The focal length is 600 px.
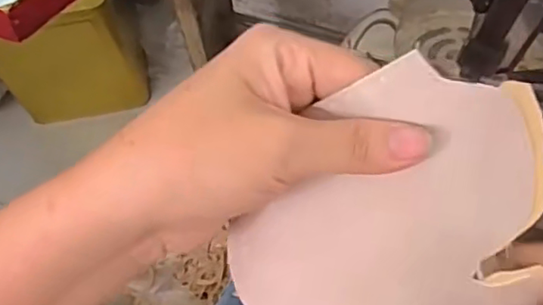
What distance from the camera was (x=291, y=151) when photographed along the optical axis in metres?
0.19

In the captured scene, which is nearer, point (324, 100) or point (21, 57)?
point (324, 100)

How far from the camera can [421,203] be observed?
0.21m

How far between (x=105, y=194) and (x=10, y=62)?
914mm

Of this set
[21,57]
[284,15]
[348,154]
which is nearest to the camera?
[348,154]

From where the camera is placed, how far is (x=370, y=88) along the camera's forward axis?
0.21 m

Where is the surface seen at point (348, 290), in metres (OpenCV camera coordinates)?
(0.028, 0.050, 0.218)

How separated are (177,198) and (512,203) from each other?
0.404ft

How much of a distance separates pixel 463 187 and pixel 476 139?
18 mm

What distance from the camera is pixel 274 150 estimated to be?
0.19 meters

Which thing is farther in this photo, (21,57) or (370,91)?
(21,57)

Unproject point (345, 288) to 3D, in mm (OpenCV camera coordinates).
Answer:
(27, 50, 218)

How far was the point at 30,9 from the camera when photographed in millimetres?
420

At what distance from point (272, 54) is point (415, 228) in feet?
0.26

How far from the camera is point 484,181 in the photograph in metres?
0.21

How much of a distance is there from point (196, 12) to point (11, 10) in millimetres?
436

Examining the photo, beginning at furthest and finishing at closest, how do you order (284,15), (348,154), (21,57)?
(284,15) → (21,57) → (348,154)

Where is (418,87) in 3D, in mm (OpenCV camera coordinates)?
(50, -22, 203)

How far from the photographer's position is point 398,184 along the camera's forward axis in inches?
8.22

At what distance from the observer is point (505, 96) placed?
200 mm

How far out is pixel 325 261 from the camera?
221 millimetres

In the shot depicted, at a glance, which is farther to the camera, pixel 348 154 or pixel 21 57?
pixel 21 57
